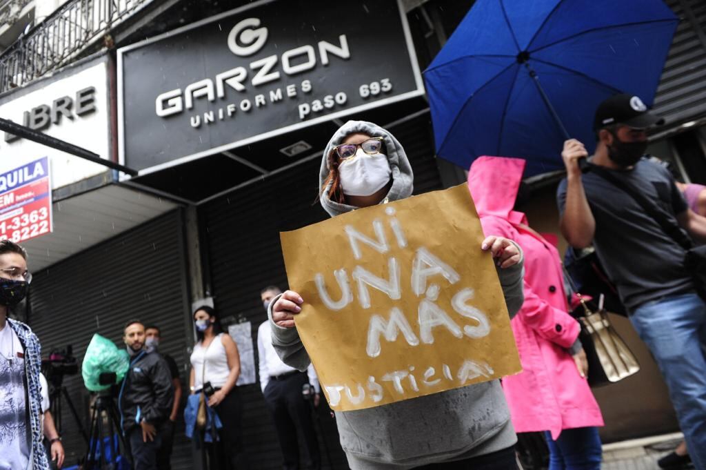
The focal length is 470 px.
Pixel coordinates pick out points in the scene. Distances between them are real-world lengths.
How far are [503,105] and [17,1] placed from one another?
39.2 ft

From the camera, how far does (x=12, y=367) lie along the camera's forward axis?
2.44 meters

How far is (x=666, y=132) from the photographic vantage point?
405 cm

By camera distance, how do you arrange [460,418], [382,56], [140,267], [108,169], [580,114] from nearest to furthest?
[460,418]
[580,114]
[382,56]
[108,169]
[140,267]

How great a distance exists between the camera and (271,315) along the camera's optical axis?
1.39m

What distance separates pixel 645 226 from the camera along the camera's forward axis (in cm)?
229

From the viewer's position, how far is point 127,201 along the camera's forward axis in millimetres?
6512

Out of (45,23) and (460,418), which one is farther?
(45,23)

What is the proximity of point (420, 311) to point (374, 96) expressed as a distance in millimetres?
3829

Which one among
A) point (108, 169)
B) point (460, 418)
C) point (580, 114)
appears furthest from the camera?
point (108, 169)

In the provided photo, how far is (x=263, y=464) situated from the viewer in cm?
569

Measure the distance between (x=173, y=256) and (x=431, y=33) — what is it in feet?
15.5

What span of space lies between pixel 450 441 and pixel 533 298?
1030 mm

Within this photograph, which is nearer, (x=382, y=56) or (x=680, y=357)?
(x=680, y=357)

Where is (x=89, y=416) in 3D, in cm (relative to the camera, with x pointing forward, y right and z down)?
(716, -406, 279)

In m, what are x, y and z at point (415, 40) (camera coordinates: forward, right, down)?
(5.36, 0.72, -2.24)

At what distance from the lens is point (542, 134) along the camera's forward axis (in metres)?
3.19

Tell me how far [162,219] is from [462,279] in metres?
6.66

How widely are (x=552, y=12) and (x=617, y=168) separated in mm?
1183

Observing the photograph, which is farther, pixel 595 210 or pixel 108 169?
pixel 108 169

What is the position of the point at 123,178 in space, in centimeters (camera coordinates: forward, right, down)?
(565, -279, -69)

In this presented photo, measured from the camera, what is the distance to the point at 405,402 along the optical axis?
52.1 inches

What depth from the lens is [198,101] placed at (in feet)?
17.7
